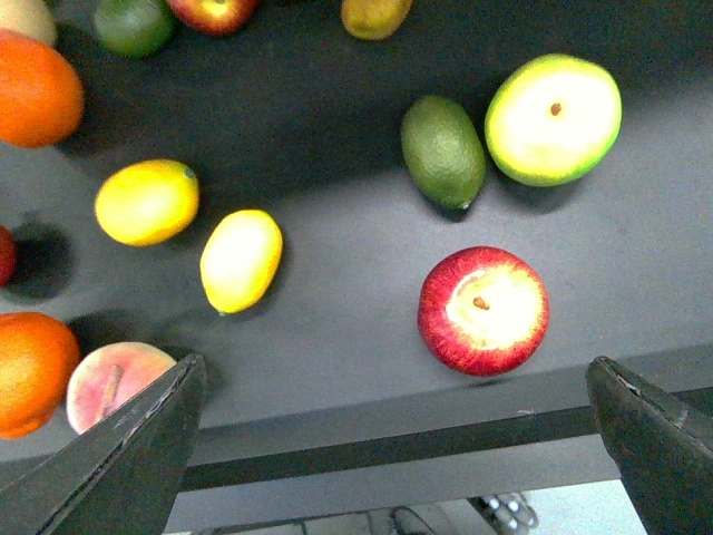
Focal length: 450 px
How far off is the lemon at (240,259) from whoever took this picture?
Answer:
32.7 cm
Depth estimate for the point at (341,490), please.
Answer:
28.5 cm
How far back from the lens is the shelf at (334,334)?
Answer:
34.9 cm
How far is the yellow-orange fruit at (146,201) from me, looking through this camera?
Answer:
34.9 cm
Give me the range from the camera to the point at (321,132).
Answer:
38.8 cm
